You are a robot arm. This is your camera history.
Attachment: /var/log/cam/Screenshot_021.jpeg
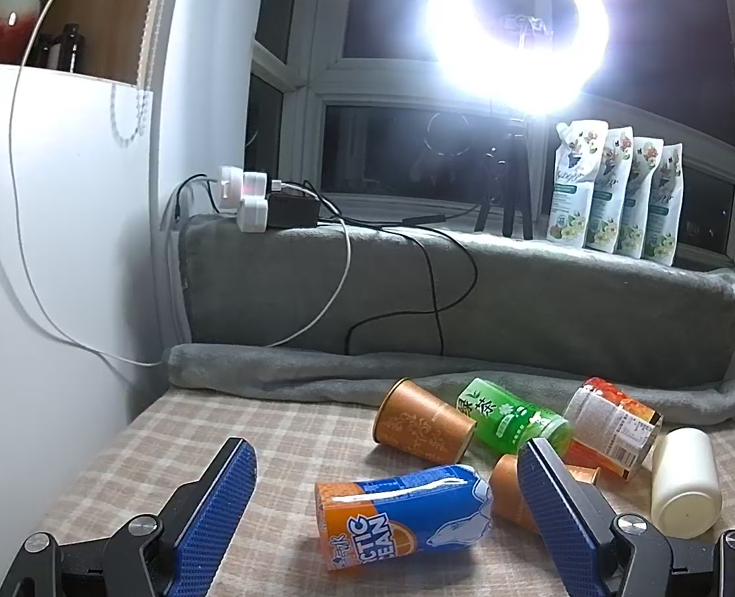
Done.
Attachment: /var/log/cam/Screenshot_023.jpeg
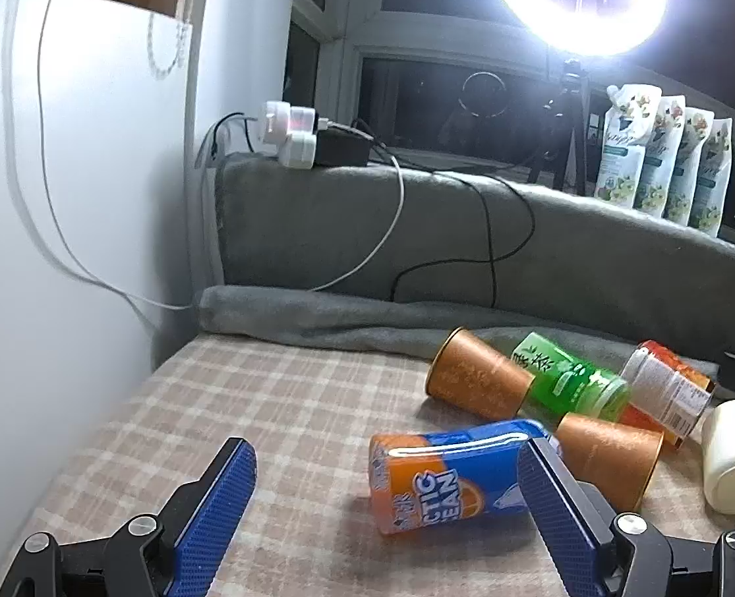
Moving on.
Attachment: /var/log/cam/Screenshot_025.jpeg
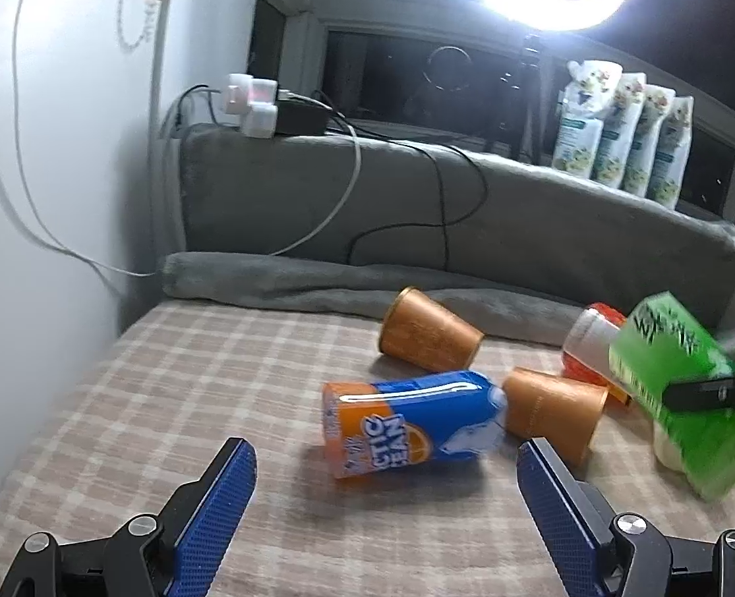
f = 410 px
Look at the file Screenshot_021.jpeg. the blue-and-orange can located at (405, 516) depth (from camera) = 0.239 m
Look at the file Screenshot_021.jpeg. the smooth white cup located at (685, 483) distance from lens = 0.233 m
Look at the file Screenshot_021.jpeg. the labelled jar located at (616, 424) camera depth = 0.325 m
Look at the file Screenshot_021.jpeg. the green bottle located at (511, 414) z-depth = 0.365 m
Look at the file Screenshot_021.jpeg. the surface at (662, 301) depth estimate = 0.441 m
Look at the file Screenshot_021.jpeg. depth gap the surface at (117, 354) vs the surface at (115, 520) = 0.191 m
